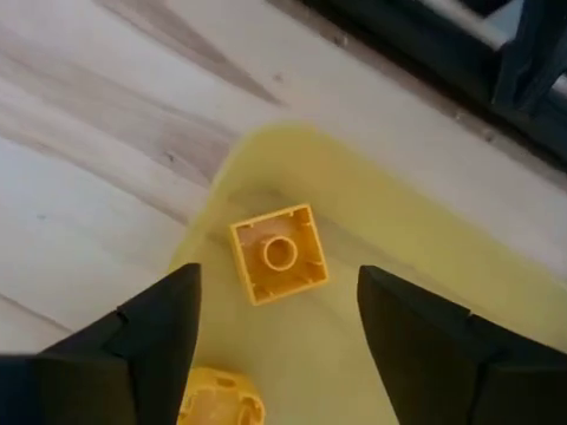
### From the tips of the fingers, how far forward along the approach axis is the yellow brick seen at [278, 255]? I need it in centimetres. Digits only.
4.2

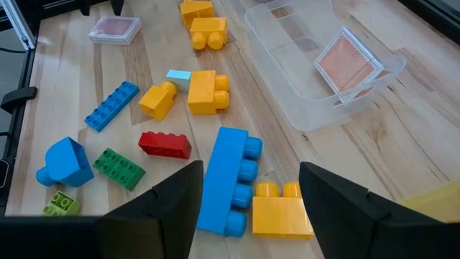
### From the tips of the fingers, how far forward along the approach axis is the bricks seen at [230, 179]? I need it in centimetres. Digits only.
14.2

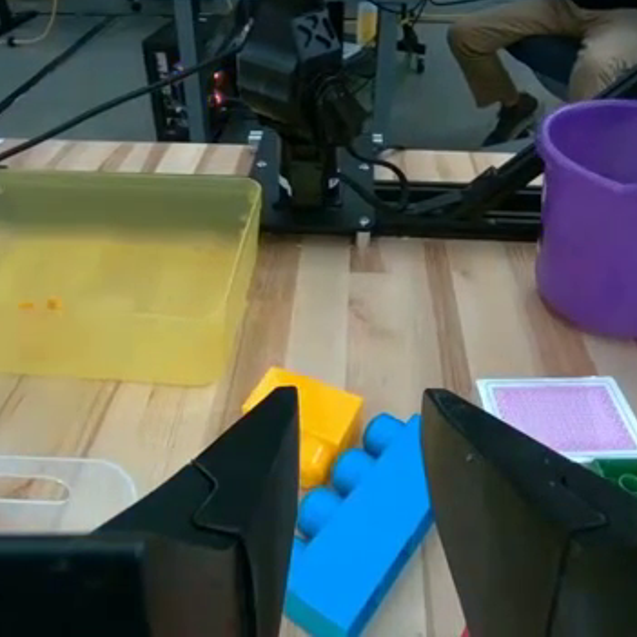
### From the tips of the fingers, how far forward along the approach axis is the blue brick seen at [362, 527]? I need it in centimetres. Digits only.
14.0

